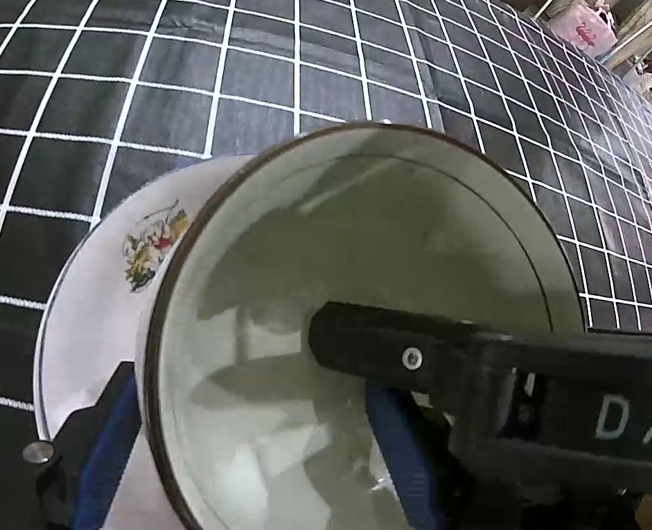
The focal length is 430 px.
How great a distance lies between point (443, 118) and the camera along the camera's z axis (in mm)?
299

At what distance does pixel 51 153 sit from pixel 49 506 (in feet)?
0.609

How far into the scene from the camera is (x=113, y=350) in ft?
0.451

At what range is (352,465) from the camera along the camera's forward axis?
11.5cm

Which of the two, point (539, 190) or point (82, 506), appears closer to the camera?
point (82, 506)

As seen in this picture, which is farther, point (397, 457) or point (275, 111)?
point (275, 111)

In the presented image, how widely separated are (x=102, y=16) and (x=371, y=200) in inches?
9.48

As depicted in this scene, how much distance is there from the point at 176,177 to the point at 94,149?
0.079m

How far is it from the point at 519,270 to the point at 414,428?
0.061m

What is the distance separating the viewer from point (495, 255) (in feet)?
0.401

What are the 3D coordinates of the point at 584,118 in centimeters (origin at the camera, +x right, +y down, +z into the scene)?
(31.8, -16.8, 41.9)

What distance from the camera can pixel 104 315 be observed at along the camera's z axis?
0.136 meters

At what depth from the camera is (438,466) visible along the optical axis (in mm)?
78

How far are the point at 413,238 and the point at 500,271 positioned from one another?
29 millimetres

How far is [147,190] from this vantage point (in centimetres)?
14.3

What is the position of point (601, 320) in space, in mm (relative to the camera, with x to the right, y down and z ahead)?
(235, 47, 301)

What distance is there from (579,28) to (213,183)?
80.03 inches

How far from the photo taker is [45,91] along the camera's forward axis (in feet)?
0.617

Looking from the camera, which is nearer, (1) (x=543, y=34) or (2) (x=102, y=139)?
(2) (x=102, y=139)

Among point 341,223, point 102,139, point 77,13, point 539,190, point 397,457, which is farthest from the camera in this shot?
point 539,190

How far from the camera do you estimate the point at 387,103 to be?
0.280 m

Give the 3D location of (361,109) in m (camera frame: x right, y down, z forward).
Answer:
(0.026, -0.102, 0.269)

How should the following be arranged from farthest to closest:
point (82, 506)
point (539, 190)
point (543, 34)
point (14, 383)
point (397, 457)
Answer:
point (543, 34) > point (539, 190) > point (14, 383) > point (397, 457) > point (82, 506)
